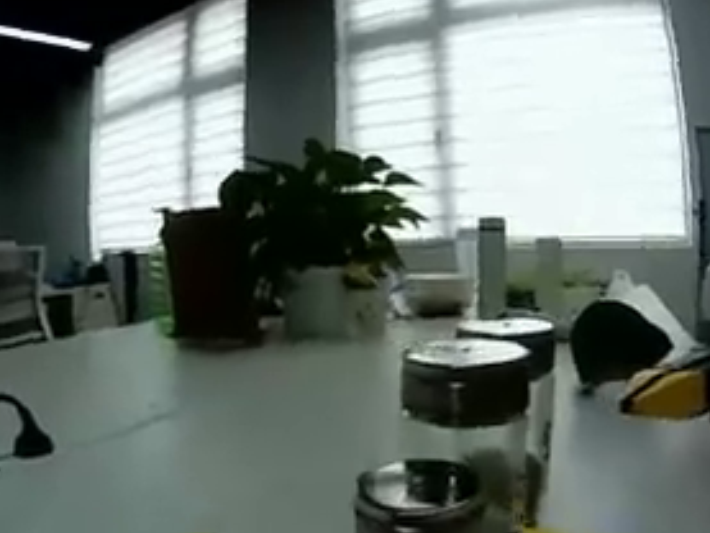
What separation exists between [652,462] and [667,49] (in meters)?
2.352

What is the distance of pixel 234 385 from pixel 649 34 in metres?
2.389

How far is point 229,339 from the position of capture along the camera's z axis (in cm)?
101.9

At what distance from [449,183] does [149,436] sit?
231.3 centimetres

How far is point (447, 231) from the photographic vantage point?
2634mm

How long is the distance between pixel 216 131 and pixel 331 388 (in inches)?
119.11

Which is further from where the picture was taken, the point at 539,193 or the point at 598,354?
the point at 539,193

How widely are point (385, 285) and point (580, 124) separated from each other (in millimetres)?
1703

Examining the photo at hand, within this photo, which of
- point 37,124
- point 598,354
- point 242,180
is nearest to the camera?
point 598,354

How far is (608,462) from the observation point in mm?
365

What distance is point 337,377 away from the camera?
2.295 ft

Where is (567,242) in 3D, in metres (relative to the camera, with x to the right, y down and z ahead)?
(0.944, -0.118, 2.275)

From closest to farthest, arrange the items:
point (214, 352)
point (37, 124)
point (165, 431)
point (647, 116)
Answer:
point (165, 431) → point (214, 352) → point (647, 116) → point (37, 124)

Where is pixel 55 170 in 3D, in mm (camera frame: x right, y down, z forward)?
(-2626, -876, 4167)

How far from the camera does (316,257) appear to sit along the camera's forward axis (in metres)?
1.003

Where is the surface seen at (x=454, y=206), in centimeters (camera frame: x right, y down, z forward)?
(48.7, -29.8, 260.4)

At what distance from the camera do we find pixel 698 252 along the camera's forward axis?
1.850 meters

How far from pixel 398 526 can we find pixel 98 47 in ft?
15.344

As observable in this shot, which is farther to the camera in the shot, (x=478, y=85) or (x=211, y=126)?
(x=211, y=126)

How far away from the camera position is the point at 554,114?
2.323 metres

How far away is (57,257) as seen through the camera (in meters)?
4.182

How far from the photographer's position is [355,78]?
9.368 feet

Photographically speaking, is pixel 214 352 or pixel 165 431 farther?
pixel 214 352
